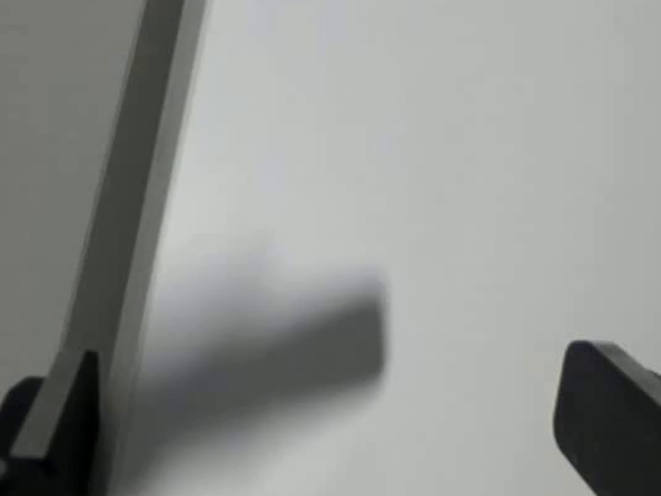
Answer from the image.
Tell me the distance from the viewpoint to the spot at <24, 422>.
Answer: 12.4 centimeters from the camera.
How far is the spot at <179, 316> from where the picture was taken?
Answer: About 15.1 centimeters from the camera.
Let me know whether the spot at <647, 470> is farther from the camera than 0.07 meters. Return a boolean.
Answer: True
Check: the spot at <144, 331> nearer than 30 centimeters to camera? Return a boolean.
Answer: True
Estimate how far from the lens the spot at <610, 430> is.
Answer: 15.7 centimeters from the camera.
